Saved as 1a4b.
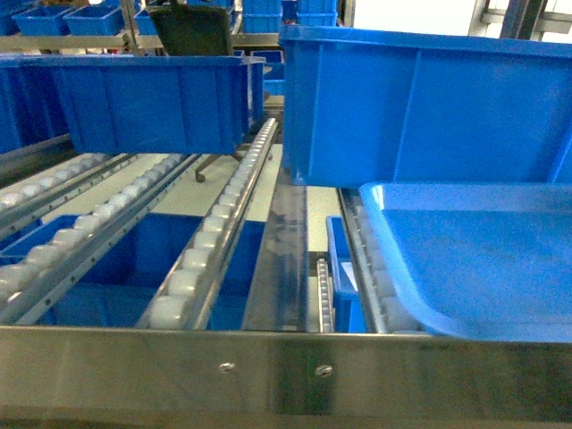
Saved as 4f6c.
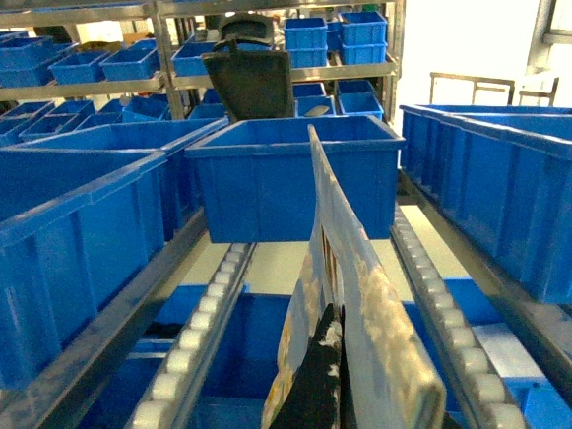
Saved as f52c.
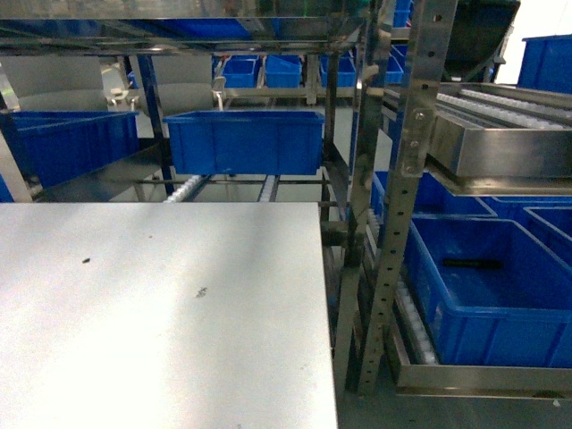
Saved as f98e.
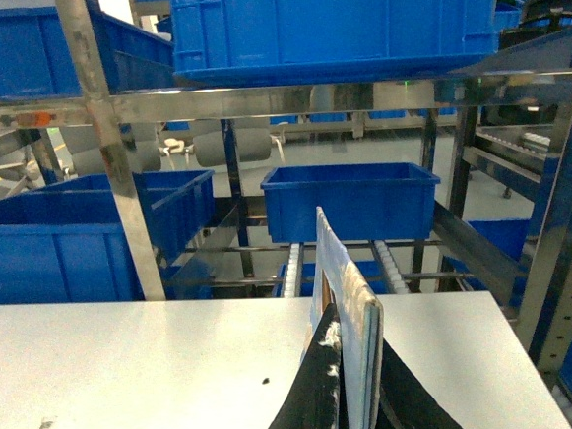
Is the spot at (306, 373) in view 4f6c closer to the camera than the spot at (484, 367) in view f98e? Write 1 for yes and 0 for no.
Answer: 1
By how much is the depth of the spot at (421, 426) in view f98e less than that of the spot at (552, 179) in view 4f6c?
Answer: 32.2 centimetres
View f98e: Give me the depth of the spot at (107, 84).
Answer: 56.1 centimetres
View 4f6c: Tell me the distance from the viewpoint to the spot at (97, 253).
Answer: 46.5 centimetres
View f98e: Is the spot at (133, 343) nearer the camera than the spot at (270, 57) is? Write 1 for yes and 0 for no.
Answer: 0
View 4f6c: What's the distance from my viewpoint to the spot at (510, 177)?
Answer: 45.7 centimetres
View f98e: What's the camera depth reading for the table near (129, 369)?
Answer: 57.2 centimetres
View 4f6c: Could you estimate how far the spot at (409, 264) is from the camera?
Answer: 62.6 centimetres
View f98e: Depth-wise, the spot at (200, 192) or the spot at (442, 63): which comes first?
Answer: The spot at (442, 63)
